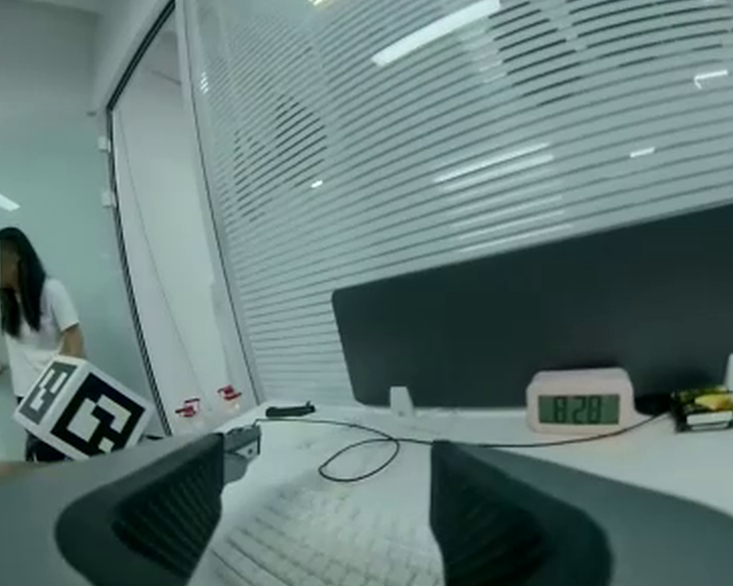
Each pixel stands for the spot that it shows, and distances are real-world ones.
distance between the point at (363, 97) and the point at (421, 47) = 15.2 centimeters
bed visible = no
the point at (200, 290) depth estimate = 182.8 centimeters
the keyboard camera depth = 22.5 centimeters
